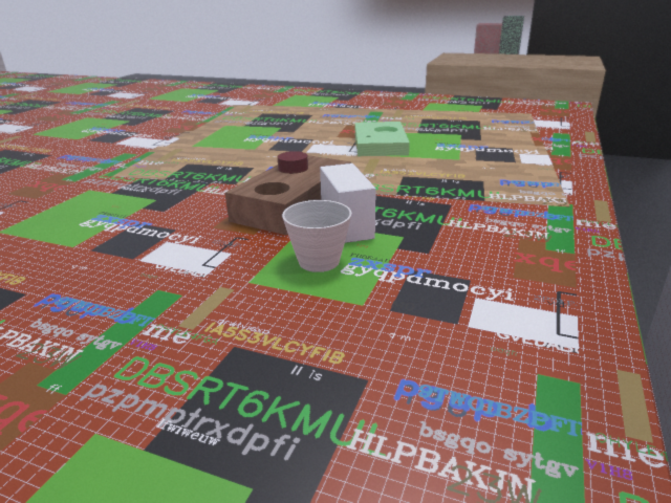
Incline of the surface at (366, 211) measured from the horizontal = 90 deg
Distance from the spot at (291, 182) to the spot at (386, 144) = 21.6 centimeters
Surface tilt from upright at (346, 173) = 90 deg
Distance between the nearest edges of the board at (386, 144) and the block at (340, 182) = 18.2 centimeters
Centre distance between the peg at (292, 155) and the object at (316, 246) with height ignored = 15.6 centimeters
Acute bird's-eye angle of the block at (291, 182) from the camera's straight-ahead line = 29 deg
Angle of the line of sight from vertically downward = 62 deg
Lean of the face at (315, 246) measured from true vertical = 14 deg
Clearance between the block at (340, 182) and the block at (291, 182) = 0.5 centimeters
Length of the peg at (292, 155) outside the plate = 1.4 centimeters
